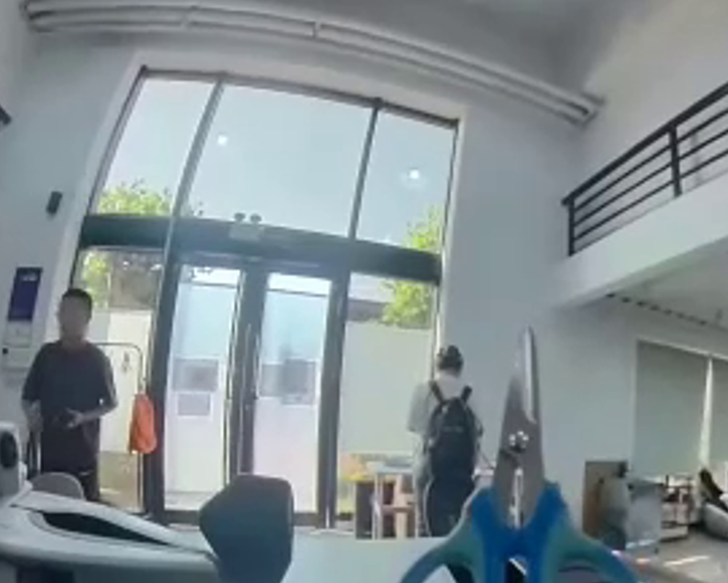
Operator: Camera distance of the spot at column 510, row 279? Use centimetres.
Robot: The depth is 411.2 centimetres.
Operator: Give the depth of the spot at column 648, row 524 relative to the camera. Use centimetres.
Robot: Roughly 298.2 centimetres.
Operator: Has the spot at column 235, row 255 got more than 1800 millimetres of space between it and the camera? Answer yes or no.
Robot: yes
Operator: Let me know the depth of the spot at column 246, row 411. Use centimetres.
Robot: 385.6 centimetres or so.
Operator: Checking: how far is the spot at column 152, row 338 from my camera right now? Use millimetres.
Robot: Approximately 3895 millimetres.
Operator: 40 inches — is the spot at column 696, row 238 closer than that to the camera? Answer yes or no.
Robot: no
